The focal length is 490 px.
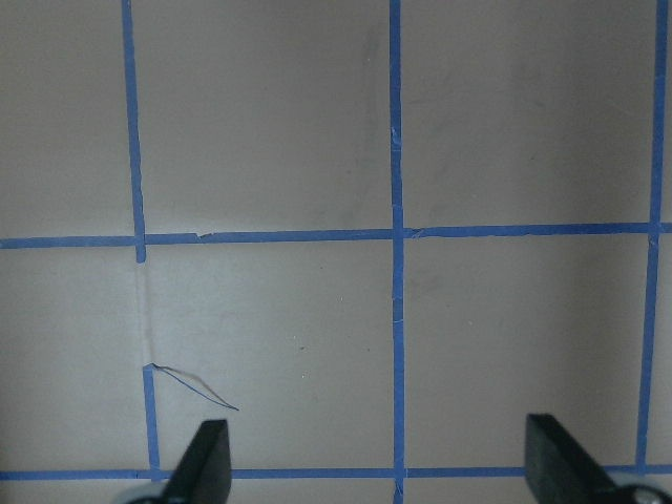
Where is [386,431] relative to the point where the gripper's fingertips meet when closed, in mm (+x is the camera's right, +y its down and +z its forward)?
(37, 120, 324)

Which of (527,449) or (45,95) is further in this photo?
(45,95)

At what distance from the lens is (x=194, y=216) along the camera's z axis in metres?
0.463

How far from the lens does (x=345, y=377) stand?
479 mm

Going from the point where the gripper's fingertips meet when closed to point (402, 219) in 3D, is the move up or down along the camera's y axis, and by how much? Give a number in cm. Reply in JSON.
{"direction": "up", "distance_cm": 8.8}

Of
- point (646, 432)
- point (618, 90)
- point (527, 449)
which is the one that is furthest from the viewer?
point (646, 432)

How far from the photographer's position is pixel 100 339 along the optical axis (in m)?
0.480

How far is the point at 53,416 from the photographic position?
0.492 m

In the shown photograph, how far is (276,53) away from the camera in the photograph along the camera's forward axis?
44.3 centimetres

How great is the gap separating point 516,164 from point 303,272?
0.726 feet

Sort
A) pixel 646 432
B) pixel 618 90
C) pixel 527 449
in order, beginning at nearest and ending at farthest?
pixel 527 449
pixel 618 90
pixel 646 432

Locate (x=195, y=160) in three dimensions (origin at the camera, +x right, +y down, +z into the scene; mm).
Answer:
(-133, -86, 457)

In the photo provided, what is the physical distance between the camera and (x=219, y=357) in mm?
480

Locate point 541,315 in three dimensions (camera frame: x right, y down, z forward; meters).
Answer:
(0.194, 0.061, 0.467)

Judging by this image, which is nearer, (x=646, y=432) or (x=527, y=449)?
(x=527, y=449)

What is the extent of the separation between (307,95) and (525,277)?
266 mm

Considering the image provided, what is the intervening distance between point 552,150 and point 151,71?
37.5 centimetres

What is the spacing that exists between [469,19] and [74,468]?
0.583 m

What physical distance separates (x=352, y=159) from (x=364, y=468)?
0.306 meters

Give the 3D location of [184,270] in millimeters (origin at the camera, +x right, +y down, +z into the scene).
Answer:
(-148, 18, 470)

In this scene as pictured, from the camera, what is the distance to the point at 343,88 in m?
0.446

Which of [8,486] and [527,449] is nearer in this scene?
[527,449]

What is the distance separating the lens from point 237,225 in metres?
0.463

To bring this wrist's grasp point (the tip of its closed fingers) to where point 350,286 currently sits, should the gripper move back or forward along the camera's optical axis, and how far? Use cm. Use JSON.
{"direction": "forward", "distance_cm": 30.8}

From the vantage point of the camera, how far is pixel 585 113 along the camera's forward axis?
0.443 meters

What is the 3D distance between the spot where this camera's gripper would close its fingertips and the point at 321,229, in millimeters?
313

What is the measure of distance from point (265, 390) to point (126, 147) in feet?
0.877
